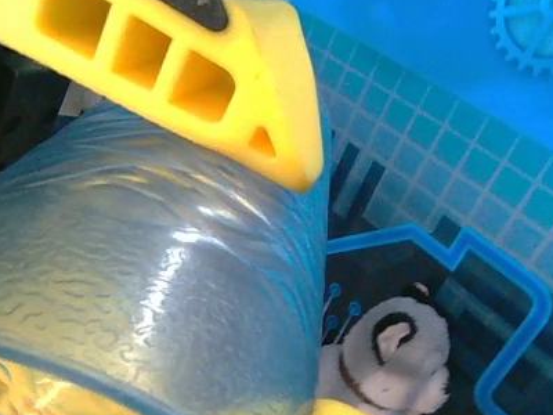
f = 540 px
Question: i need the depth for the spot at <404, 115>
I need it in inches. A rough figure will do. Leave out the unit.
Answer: 24

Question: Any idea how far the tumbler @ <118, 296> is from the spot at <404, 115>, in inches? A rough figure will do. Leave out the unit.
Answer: 22

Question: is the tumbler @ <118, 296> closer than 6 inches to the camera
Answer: Yes

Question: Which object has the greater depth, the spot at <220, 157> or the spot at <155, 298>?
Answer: spot at <220, 157>

